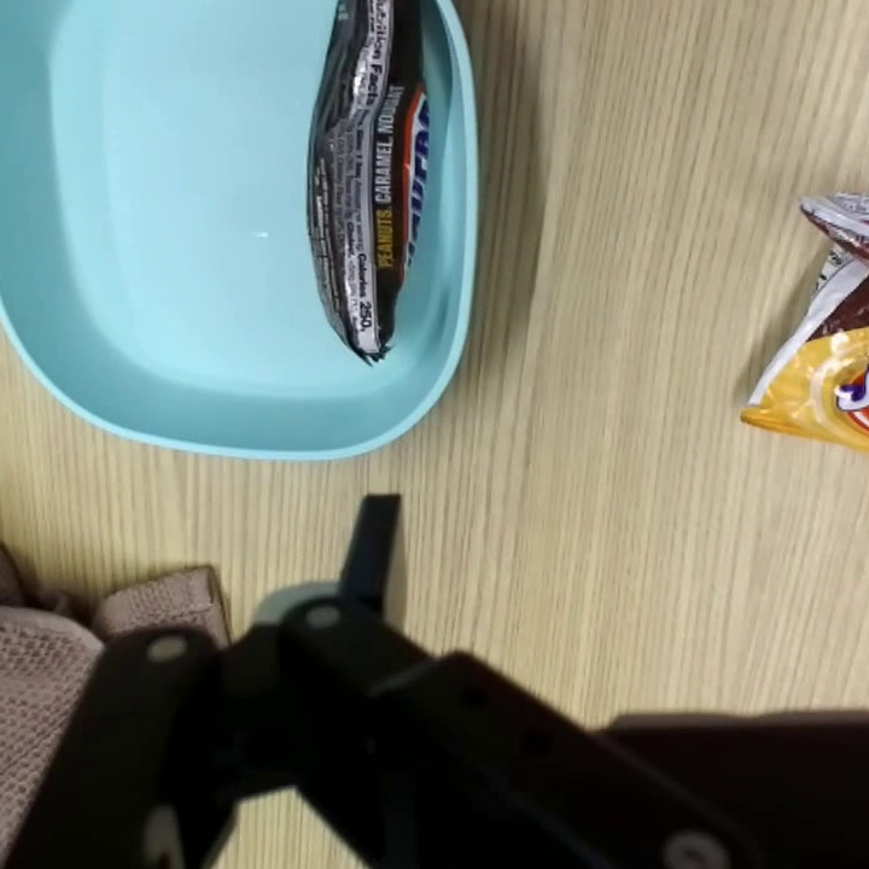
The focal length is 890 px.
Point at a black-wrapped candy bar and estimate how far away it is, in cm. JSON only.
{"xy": [366, 205], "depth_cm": 27.8}
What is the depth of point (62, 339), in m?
0.340
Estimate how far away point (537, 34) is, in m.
0.292
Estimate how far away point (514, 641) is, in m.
0.362
